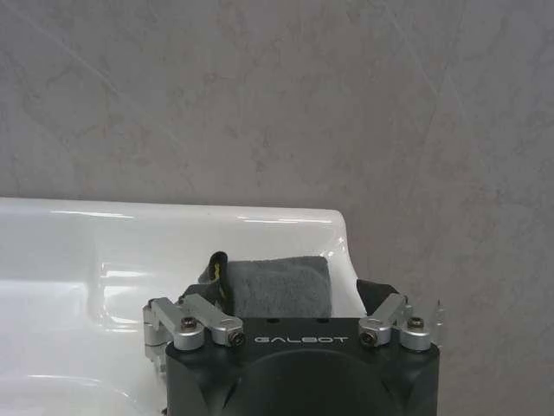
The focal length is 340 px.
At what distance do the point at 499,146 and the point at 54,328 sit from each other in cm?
43.1

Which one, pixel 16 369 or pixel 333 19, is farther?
pixel 333 19

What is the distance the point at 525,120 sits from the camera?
32.3 cm

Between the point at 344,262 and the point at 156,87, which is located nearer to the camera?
the point at 156,87

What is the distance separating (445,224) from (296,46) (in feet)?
0.815

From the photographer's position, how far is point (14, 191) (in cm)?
28.0

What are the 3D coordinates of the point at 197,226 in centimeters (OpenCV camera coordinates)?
(-6.6, 1.4, 29.1)

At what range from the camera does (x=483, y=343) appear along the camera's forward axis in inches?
18.69

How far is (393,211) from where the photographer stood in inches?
13.80

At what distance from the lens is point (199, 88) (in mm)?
266

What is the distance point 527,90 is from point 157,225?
36.0 cm

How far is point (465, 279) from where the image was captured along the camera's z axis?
41.2 cm

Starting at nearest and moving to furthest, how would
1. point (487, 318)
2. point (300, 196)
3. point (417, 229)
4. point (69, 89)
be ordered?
1. point (69, 89)
2. point (300, 196)
3. point (417, 229)
4. point (487, 318)

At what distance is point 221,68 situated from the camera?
26.2 centimetres

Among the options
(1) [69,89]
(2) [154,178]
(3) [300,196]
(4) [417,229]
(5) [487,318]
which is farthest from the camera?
(5) [487,318]

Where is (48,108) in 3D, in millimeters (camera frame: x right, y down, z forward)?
(-174, -79, 255)

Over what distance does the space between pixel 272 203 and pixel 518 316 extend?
0.399m

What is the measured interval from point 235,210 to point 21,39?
20.1cm

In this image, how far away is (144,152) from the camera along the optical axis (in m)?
0.282

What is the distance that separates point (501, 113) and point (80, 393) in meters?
0.417

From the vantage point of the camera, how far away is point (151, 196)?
30.0cm

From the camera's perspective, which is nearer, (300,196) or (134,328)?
(134,328)

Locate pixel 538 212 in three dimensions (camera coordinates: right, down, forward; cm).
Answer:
(30.5, 0.3, 38.0)
